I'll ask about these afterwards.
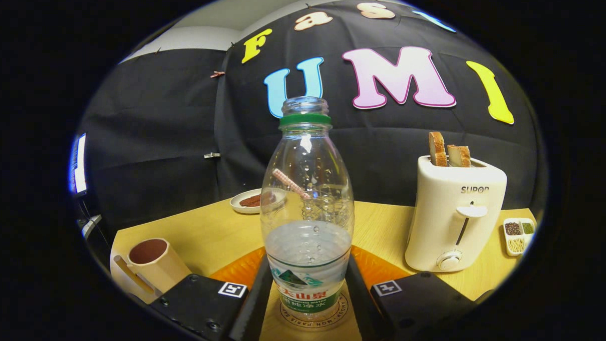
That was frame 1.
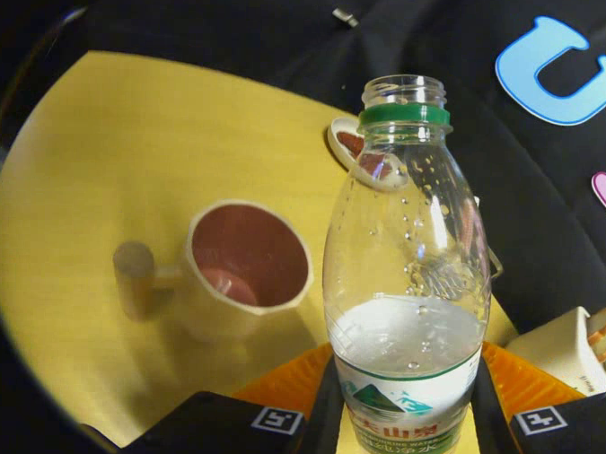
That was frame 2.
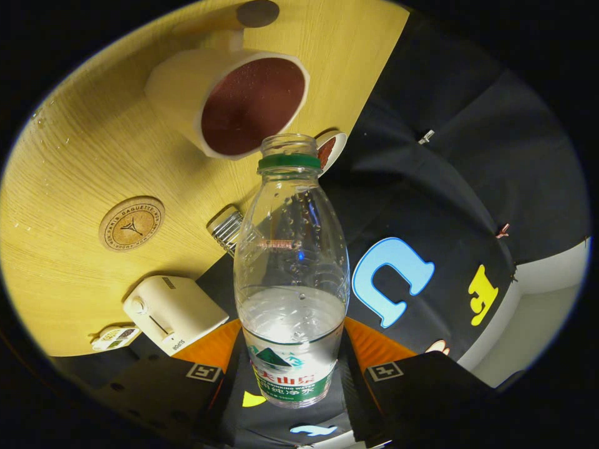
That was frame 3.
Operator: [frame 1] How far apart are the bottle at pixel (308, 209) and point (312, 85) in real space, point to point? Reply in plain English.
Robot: Around 24.2 inches.
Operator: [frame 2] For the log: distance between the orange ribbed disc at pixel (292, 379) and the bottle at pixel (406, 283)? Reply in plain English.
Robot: The distance is about 2.8 inches.
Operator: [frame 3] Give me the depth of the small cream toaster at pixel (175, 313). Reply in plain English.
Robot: Approximately 10.2 inches.
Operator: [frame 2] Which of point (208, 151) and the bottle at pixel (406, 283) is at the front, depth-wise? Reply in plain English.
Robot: Pretty sure it's the bottle at pixel (406, 283).
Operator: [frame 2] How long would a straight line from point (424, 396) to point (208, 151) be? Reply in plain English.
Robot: My estimate is 17.1 inches.
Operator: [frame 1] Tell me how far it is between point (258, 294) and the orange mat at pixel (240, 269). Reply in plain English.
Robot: About 1.3 inches.
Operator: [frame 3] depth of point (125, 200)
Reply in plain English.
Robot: Estimated at 7.3 inches.
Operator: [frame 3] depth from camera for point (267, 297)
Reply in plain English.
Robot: The camera is 3.5 inches from point (267, 297).
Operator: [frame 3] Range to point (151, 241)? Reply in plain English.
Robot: The camera is 10.8 inches from point (151, 241).
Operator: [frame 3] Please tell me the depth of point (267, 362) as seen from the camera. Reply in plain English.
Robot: About 3.5 inches from the camera.
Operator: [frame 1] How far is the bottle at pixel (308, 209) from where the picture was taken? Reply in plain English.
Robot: The depth is 3.4 inches.
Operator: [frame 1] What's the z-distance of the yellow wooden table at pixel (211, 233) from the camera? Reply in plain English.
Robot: 14.0 inches.
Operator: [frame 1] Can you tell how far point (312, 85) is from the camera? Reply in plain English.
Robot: That's 21.6 inches.
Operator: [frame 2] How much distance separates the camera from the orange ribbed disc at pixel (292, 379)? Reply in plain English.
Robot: Somewhere near 4.3 inches.
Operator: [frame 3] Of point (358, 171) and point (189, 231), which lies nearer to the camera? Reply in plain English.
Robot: Point (189, 231) is nearer.
